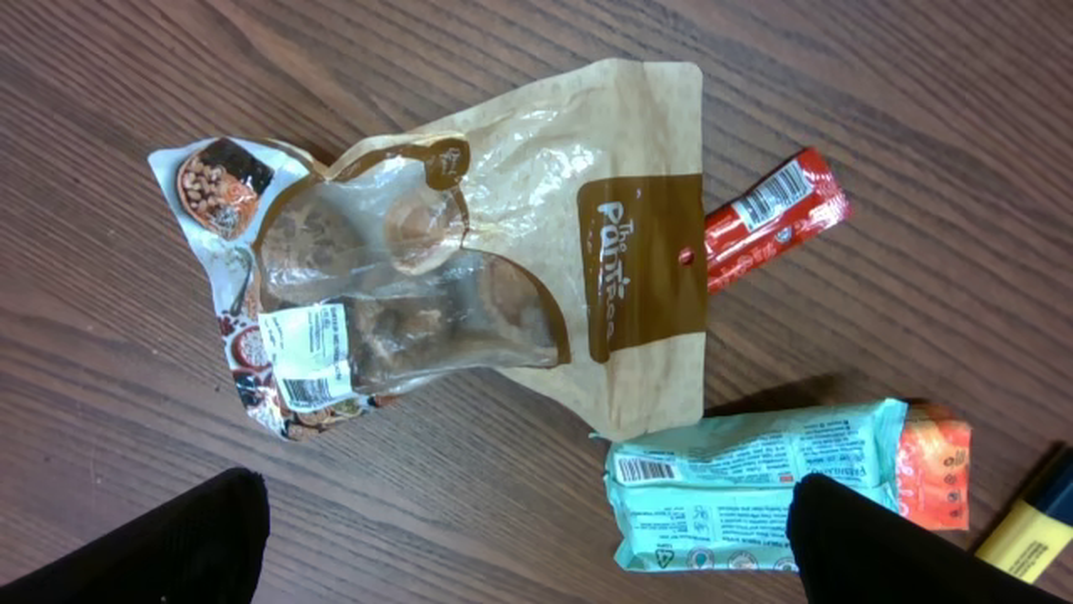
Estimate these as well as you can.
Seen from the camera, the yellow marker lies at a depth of 10.3 inches.
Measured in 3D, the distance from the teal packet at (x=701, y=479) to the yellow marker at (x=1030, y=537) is 6.7 inches.
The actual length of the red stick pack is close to 2.4 inches.
